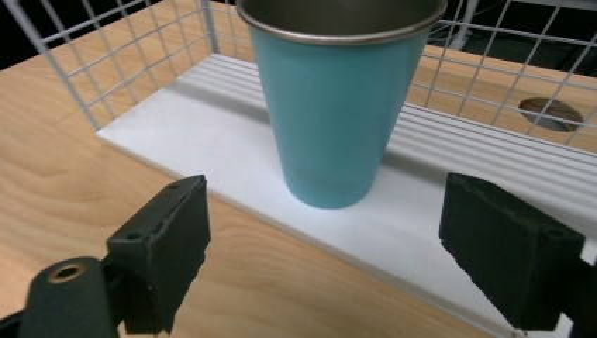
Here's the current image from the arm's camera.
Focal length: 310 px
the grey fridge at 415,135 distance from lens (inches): No grey fridge in view
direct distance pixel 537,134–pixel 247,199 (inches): 10.5
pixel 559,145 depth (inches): 9.6
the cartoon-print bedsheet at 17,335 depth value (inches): Can't see any cartoon-print bedsheet
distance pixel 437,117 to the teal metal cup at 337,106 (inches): 6.8
